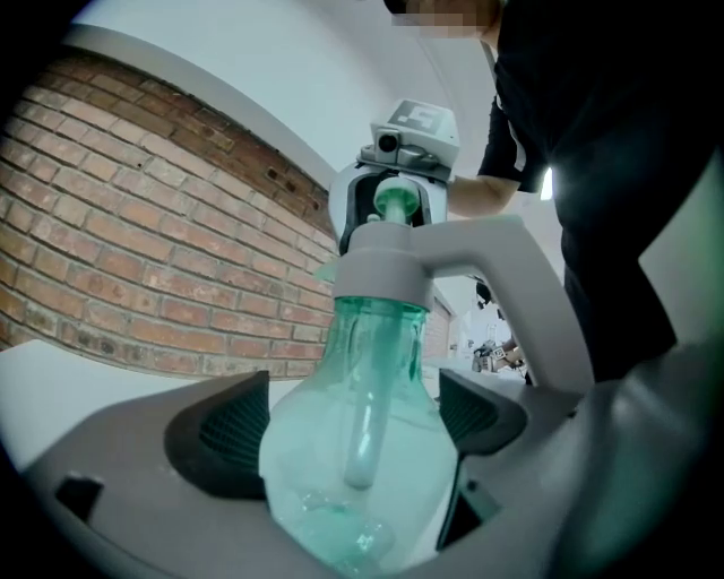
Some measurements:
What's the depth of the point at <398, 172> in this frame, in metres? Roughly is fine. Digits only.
0.15
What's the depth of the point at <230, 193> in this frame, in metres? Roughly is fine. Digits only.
0.36
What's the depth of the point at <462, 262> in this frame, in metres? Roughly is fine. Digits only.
0.08
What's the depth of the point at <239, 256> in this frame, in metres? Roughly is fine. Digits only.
0.39
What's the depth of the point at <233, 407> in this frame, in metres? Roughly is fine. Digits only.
0.05
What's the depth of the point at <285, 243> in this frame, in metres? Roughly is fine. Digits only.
0.51
